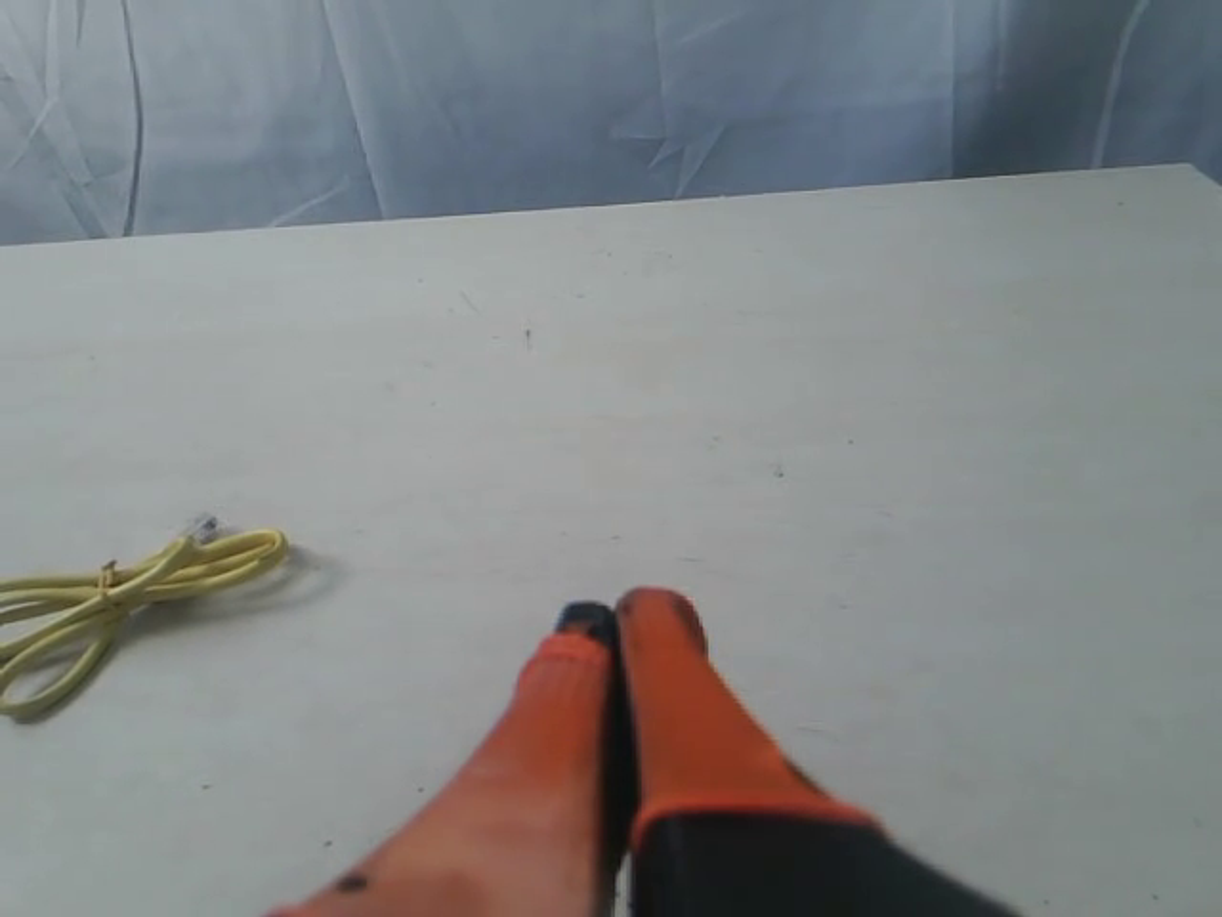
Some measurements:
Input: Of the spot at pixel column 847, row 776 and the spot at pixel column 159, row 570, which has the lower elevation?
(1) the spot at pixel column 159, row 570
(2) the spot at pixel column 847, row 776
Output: 2
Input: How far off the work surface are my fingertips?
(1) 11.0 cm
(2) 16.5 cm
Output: 2
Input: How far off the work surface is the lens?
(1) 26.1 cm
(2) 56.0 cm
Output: 1
